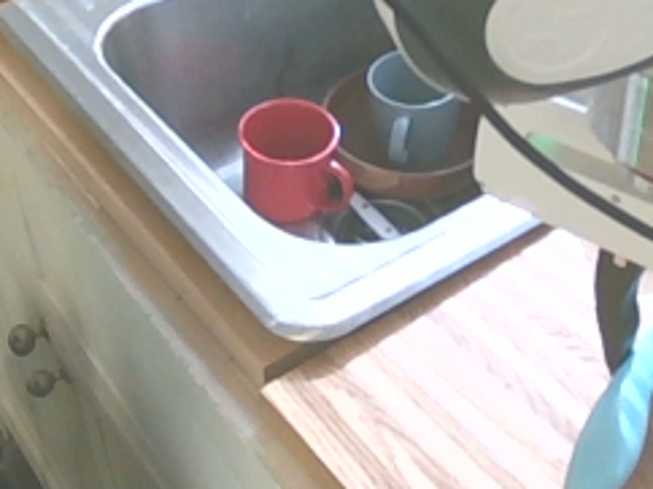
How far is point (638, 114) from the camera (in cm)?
40.7
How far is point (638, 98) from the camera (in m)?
0.40
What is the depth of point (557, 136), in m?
0.48
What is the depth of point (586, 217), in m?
0.49
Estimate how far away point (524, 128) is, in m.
0.49
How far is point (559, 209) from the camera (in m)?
0.50
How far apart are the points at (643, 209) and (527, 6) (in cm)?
17.5
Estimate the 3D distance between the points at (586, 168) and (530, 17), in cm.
16.6
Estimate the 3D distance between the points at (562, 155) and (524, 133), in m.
0.02
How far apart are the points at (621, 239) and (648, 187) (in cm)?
3.4
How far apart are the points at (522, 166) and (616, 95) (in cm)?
9.7
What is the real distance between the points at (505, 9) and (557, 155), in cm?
17.4
